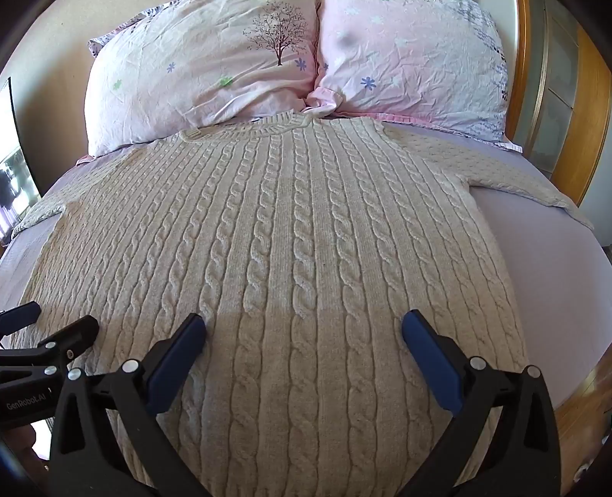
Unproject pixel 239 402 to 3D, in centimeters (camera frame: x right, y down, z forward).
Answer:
(-3.0, 7.0, 8.8)

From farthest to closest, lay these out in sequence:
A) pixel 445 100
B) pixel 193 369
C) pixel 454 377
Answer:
pixel 445 100, pixel 193 369, pixel 454 377

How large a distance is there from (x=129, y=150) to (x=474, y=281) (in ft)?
1.746

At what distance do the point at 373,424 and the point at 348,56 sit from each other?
438mm

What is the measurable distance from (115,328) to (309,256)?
135mm

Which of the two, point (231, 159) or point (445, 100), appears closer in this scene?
point (231, 159)

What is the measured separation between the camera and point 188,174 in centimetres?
22.4

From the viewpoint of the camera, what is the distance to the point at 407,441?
2.86 inches

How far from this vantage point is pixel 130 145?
33.9 centimetres

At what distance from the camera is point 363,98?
329mm

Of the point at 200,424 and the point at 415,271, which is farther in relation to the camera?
the point at 415,271

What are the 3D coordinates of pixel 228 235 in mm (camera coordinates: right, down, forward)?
(-54, -10, 159)

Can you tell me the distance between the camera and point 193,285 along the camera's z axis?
13.0cm

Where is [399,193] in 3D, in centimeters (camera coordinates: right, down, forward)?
(8.5, -5.0, 19.7)

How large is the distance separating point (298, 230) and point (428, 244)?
0.094 meters

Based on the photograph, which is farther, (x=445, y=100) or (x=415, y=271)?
(x=445, y=100)

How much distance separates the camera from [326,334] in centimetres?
11.2

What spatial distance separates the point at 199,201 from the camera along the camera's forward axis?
0.188 meters

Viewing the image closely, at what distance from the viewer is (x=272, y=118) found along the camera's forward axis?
0.333m

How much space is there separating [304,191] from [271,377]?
147 mm

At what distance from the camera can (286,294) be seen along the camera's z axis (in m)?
0.128

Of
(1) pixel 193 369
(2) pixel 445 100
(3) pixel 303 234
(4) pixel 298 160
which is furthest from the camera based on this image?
(2) pixel 445 100

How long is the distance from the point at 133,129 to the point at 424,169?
1.576 feet
